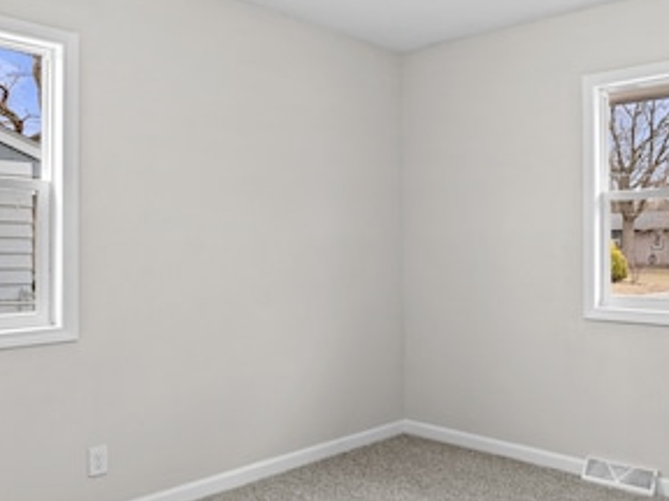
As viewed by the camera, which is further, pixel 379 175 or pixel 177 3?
pixel 379 175

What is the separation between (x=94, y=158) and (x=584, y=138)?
2.42 meters

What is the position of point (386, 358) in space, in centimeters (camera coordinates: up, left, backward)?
(-71, -37, -465)

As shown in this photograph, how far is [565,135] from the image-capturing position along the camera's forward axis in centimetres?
378

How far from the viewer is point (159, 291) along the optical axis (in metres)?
3.62

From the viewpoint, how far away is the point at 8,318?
3274mm

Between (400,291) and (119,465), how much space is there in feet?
6.58

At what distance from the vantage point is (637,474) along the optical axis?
11.2ft

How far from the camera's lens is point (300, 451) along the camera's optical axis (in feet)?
13.6

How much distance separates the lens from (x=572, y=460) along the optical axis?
3737 mm

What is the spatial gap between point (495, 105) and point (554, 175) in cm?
60

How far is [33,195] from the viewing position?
11.0 feet

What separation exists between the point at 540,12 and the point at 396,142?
1.31 metres

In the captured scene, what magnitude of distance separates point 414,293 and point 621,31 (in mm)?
2077

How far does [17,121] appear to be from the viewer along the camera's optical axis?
10.9 ft

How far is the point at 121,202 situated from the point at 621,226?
8.23ft

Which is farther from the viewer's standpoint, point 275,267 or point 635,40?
point 275,267

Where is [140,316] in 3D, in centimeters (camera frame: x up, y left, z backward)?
(-31, 87, -356)

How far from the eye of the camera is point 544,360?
3.90m

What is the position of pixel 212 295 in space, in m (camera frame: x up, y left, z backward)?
(-0.23, 0.59, -3.81)

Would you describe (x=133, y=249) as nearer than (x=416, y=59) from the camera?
Yes
